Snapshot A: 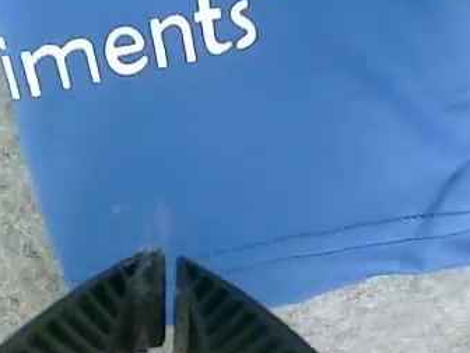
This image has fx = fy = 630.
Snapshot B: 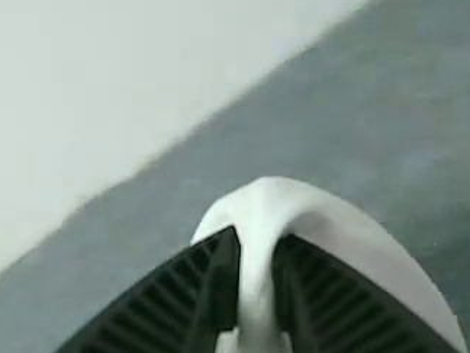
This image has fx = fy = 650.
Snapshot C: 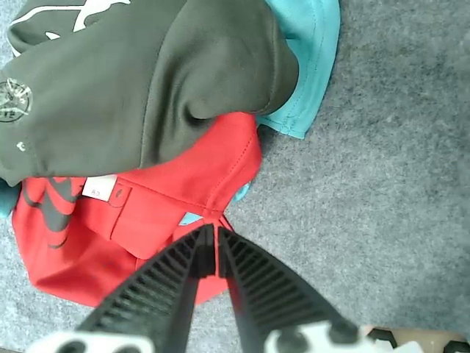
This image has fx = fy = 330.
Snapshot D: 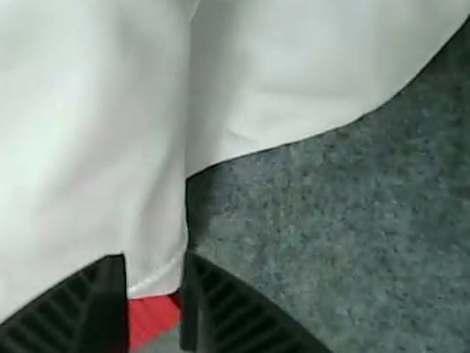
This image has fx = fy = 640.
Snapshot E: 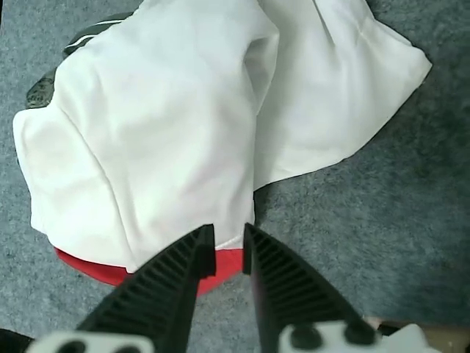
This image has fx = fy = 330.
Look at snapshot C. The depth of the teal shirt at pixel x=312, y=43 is 217 millimetres.
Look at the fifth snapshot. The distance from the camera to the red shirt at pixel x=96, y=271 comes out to 276 millimetres.
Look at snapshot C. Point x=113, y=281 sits 258 millimetres from the camera.
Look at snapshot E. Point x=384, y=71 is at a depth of 230 millimetres.
